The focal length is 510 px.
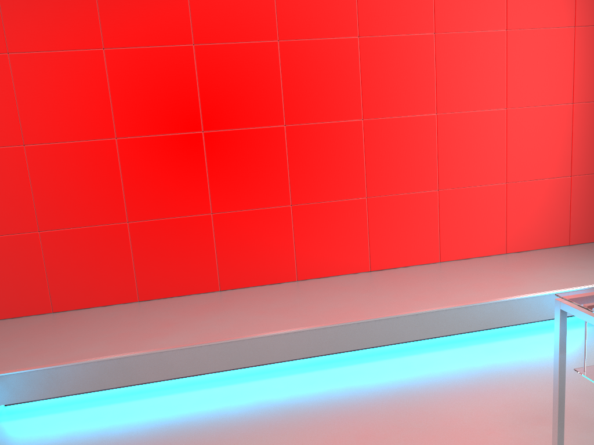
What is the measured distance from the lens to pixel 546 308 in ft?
9.21

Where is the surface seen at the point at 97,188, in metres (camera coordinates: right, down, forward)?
(-1.17, -0.20, 3.02)

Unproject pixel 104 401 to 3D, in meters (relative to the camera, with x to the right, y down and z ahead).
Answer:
(-0.93, 0.87, 2.50)

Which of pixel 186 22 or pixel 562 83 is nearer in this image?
pixel 186 22

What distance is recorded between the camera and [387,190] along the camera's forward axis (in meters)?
3.36

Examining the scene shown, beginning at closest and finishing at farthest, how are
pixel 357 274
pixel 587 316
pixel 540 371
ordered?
pixel 587 316, pixel 540 371, pixel 357 274

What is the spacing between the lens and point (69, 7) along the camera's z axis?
2.83 meters

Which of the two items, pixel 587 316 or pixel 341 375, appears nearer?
pixel 587 316

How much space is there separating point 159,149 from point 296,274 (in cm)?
116

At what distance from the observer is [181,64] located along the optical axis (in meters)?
2.99

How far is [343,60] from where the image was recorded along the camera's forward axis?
316 centimetres

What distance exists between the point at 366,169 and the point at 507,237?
3.76ft

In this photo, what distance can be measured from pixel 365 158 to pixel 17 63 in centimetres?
208

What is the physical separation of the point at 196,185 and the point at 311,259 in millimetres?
870

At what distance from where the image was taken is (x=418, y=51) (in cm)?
324

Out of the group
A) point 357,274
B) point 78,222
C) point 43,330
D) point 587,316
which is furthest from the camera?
point 357,274

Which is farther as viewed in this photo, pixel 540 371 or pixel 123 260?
pixel 123 260

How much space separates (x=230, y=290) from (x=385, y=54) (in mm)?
1776

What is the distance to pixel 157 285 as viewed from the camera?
10.4 ft

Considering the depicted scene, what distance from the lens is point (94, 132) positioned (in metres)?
2.96

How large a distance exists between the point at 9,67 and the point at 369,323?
2385 millimetres

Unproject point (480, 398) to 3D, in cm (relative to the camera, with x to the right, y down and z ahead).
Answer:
(81, 78, 228)

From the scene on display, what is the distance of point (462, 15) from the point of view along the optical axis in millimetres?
3259
